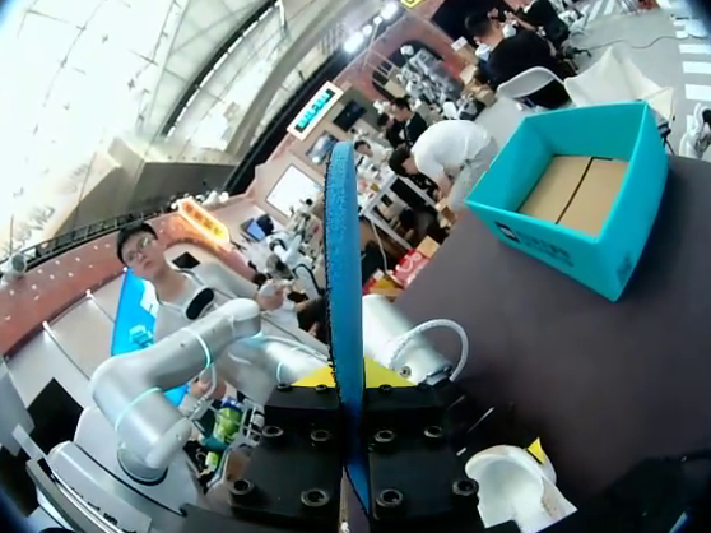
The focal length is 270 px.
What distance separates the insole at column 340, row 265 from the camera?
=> In camera coordinates, the insole at column 340, row 265 has a depth of 0.08 m.
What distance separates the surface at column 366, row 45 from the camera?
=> In camera coordinates, the surface at column 366, row 45 has a depth of 4.88 m.
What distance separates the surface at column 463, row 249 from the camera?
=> In camera coordinates, the surface at column 463, row 249 has a depth of 0.71 m.
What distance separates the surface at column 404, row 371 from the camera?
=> In camera coordinates, the surface at column 404, row 371 has a depth of 0.34 m.
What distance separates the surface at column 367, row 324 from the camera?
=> In camera coordinates, the surface at column 367, row 324 has a depth of 0.41 m.
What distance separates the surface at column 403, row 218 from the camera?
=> In camera coordinates, the surface at column 403, row 218 has a depth of 2.74 m.
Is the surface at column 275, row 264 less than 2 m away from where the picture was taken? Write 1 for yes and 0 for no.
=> 0
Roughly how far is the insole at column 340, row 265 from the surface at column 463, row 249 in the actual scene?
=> The actual distance between the insole at column 340, row 265 and the surface at column 463, row 249 is close to 0.70 m.
